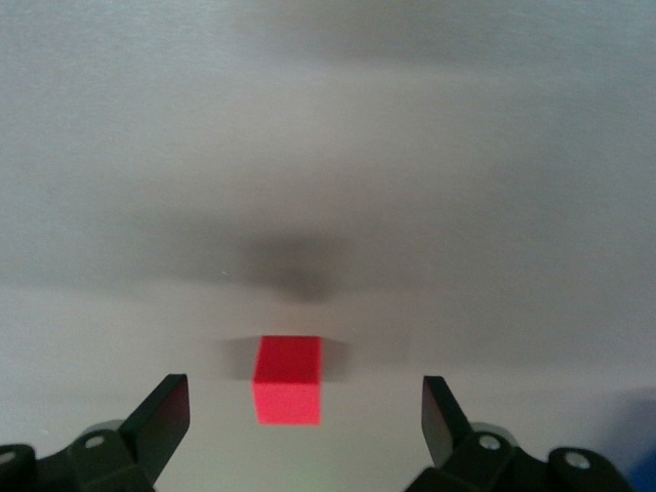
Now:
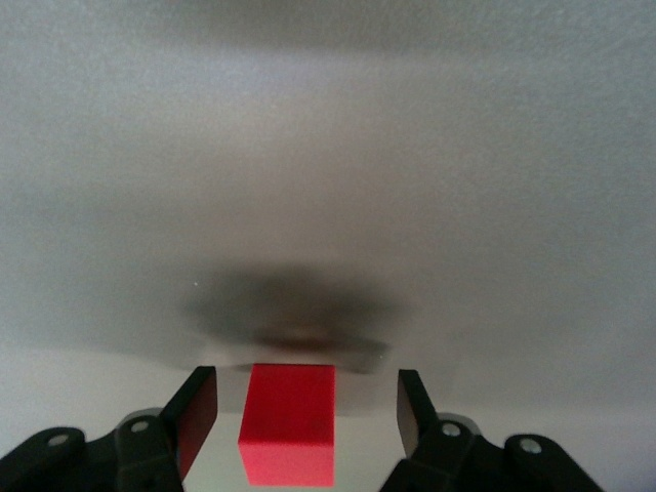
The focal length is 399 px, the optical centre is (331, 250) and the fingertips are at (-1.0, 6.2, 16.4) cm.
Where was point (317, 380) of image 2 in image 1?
[308, 346]
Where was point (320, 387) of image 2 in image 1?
[310, 351]
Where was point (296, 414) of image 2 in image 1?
[293, 365]
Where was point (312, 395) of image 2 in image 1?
[303, 353]
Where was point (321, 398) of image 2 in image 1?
[311, 357]
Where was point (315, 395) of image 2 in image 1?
[306, 353]
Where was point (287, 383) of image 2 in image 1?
[286, 345]
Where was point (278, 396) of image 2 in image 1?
[280, 353]
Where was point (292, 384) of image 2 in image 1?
[290, 346]
